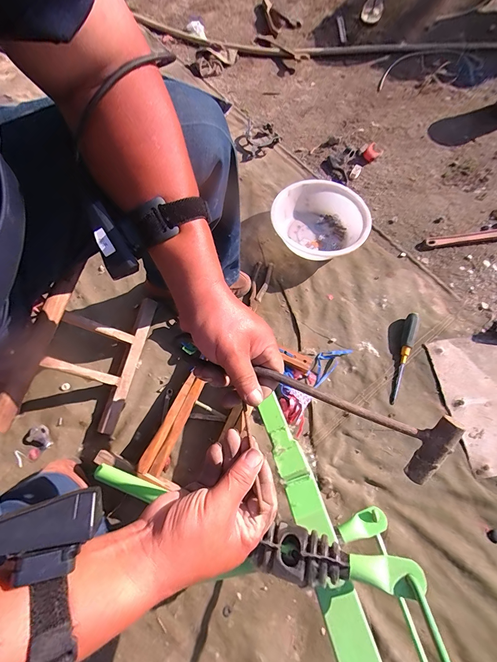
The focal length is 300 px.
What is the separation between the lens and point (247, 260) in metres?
0.833

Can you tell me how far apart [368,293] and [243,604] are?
72.1 cm

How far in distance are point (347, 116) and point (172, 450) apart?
1.307m

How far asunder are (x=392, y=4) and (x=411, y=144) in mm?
1548

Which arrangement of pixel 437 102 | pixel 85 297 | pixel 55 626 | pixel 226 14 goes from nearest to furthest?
pixel 55 626 → pixel 85 297 → pixel 437 102 → pixel 226 14

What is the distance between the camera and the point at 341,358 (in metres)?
0.719

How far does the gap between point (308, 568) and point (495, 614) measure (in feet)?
1.601

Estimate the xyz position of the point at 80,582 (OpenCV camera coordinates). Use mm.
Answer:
(-114, 172, 204)

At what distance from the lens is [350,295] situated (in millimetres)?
789

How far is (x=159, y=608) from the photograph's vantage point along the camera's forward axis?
0.547m

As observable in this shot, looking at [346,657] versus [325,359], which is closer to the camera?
[346,657]

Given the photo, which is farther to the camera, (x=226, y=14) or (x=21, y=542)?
(x=226, y=14)

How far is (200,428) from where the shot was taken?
0.670 m

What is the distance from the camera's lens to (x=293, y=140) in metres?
1.082

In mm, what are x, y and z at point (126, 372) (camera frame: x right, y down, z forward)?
(-282, 96, 692)

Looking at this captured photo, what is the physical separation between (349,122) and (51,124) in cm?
113.4

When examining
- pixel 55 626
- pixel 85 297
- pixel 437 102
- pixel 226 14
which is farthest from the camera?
pixel 226 14

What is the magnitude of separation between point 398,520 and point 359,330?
40.6 cm

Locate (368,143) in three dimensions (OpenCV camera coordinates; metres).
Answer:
(0.417, -0.653, 1.045)

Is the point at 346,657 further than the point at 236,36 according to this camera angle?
No

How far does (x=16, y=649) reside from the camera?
173mm

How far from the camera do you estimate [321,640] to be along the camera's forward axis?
0.525m

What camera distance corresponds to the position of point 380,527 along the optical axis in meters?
0.442
